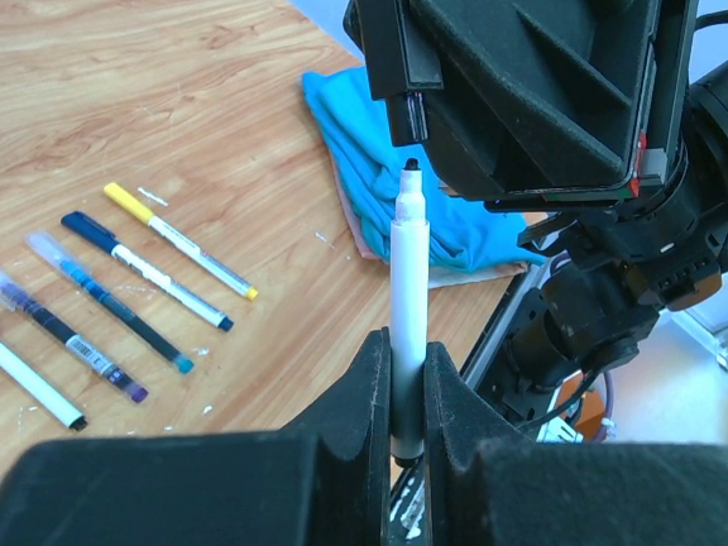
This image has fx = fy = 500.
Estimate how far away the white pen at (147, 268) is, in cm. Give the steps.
Actual size ≈ 14.0 cm
Edge pixels: (67, 215), (232, 325)
Size in pixels = √((232 - 67)² + (325 - 215)²) = 198 px
Depth = focal length × actual size / size in pixels = 500 × 14.0 / 198 = 35.4 cm
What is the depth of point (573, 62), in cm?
12.9
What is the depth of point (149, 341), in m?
0.33
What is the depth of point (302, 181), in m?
0.49
